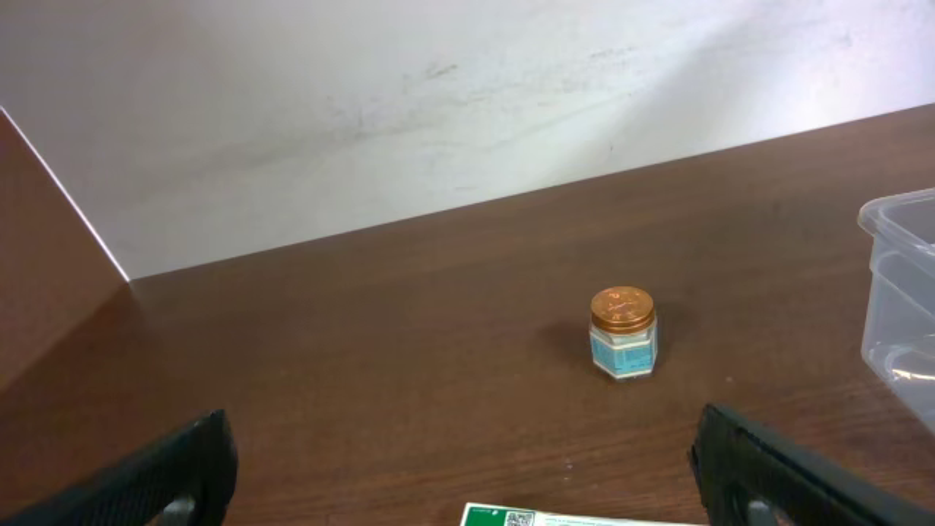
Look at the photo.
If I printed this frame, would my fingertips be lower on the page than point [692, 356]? Yes.
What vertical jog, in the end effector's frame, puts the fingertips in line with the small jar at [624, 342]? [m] Down: 0.104 m.
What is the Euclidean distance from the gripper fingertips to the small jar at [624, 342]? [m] 0.228 m.
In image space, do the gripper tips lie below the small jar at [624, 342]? Yes.
